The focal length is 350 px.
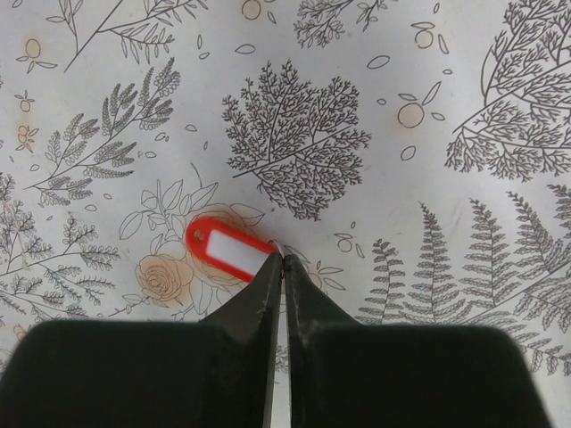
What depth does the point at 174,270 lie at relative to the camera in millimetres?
173

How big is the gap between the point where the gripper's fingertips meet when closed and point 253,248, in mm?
13

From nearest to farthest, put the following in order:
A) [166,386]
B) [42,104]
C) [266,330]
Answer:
[166,386] < [266,330] < [42,104]

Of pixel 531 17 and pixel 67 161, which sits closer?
pixel 531 17

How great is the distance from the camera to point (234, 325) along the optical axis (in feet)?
0.249

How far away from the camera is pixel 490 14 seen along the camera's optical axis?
11.3cm

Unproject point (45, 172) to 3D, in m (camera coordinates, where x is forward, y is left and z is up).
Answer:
(0.177, 0.124, 0.024)

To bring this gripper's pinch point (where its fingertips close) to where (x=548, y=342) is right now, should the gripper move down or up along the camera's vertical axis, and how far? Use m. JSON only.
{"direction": "down", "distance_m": 0.031}

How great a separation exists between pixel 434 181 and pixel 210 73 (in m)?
0.099

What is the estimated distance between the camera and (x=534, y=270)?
13.1cm

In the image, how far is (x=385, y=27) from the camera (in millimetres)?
121

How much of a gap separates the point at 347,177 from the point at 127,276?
12.6cm

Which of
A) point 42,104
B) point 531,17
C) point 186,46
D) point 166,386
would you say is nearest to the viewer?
point 166,386

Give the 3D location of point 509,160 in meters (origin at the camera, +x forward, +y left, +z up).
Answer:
(0.123, -0.080, 0.021)

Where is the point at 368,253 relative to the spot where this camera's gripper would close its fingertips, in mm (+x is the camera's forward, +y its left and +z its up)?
(-3, -38, 4)

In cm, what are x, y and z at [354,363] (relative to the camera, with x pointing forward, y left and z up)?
(3.3, -0.6, -1.4)

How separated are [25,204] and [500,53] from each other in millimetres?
230

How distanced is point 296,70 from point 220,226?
2.88 inches

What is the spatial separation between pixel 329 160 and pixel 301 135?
0.015 m

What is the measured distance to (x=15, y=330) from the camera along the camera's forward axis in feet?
0.715

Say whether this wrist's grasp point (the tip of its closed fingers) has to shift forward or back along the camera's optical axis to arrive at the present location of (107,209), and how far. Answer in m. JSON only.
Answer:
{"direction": "forward", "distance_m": 0.024}

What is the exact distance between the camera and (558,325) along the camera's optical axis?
0.135 m

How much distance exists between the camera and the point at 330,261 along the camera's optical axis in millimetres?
151

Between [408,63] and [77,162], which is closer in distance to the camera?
[408,63]

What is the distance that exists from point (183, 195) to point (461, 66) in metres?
0.123

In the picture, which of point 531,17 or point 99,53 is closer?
point 531,17

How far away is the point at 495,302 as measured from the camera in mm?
139
